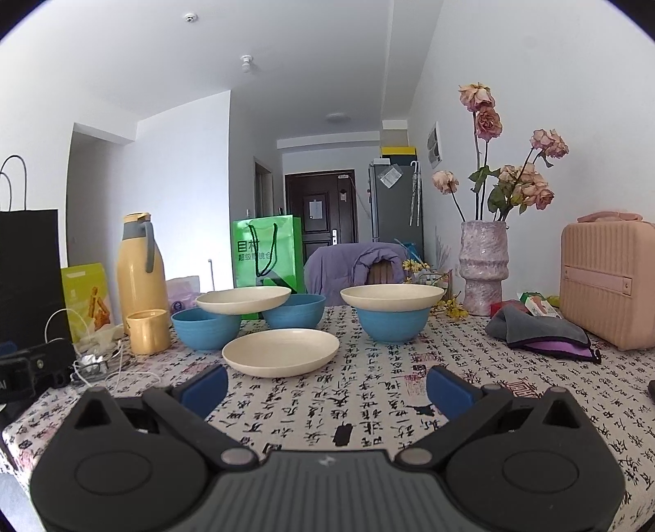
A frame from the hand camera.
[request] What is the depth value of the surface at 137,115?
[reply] 2670 millimeters
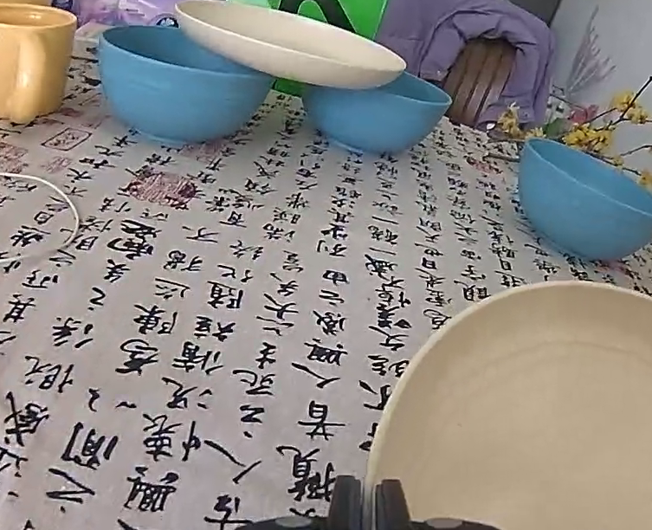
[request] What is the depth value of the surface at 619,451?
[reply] 209 millimeters
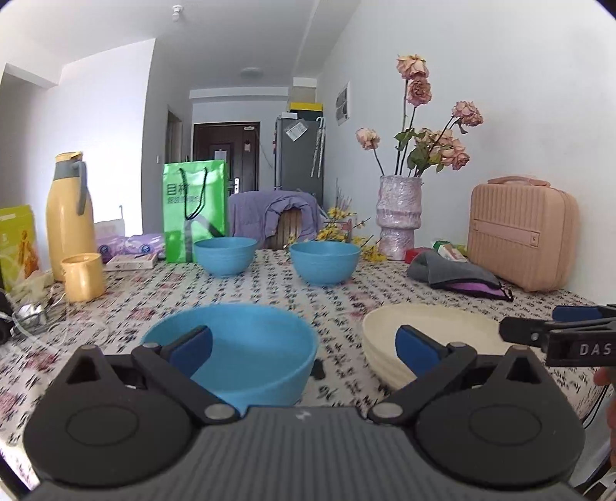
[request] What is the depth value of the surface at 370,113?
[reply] 1805 millimeters
